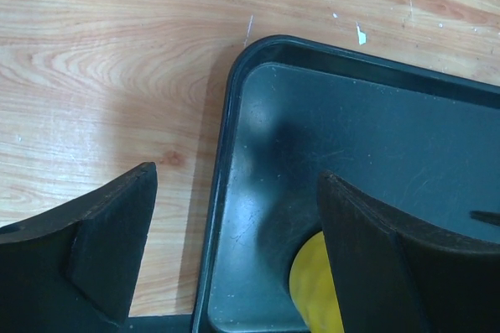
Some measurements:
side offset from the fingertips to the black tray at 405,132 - Right 14.3 centimeters.
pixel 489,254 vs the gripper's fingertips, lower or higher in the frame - Lower.
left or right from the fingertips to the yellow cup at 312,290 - Right.
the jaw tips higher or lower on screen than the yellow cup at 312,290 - Higher.
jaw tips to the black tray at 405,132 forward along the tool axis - 10.2 centimeters.
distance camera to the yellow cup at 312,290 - 22.3 centimeters.
